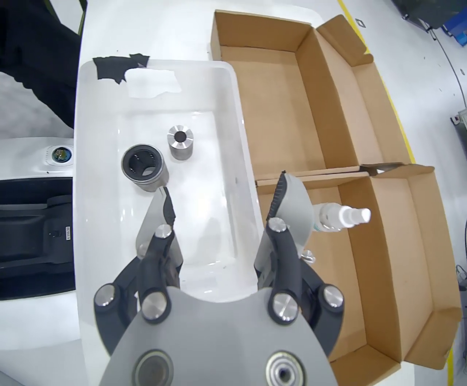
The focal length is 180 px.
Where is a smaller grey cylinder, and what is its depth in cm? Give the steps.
Position in the image: (179, 136)
Endpoints: (168, 142), (193, 142)
Size in pixels = 193 − 168 = 25 px
Actual size ≈ 3.5 cm
Depth = focal length × actual size / size in pixels = 180 × 3.5 / 25 = 25.2 cm
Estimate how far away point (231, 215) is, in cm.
29.5
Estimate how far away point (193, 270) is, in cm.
26.9
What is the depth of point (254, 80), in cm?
35.6
